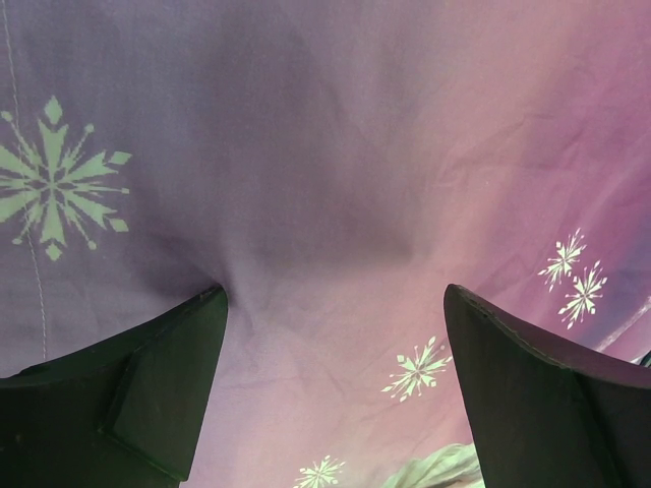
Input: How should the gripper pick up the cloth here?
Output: Pinch a raised fold gently and lift slowly so the fabric doesn't snag or tear.
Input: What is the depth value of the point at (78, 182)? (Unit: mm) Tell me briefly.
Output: 115 mm.
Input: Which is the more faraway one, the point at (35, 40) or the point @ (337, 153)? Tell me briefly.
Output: Looks like the point @ (337, 153).
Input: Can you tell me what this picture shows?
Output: Two dark gripper fingers are held over a purple and pink fabric printed with pale snowflake shapes.
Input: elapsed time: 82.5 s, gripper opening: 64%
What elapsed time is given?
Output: 82.5 s
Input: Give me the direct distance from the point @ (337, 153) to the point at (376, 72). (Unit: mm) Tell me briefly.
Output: Somewhere around 30 mm.
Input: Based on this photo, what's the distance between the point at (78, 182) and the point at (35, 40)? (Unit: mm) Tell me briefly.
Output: It comes to 37 mm.
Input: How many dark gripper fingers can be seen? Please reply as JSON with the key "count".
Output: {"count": 2}
